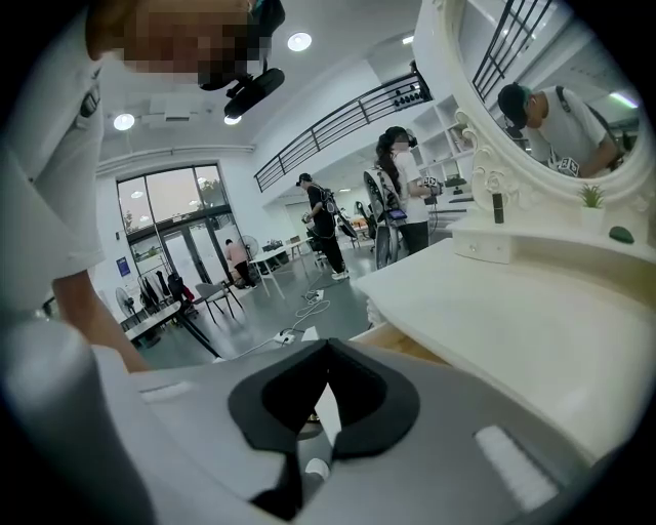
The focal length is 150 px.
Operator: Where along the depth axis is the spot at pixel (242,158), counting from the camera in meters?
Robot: 4.70 metres
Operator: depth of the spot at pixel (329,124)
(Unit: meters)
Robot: 3.16 metres
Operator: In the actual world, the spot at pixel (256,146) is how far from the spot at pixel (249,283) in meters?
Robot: 4.87 metres
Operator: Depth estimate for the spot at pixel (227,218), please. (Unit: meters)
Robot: 4.56 metres
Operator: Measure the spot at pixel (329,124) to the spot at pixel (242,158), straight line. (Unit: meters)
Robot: 3.57 metres
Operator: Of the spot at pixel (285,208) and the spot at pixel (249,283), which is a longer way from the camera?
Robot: the spot at pixel (285,208)
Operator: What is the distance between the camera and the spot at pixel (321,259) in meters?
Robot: 3.42 metres
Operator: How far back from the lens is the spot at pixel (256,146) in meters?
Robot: 4.58 metres
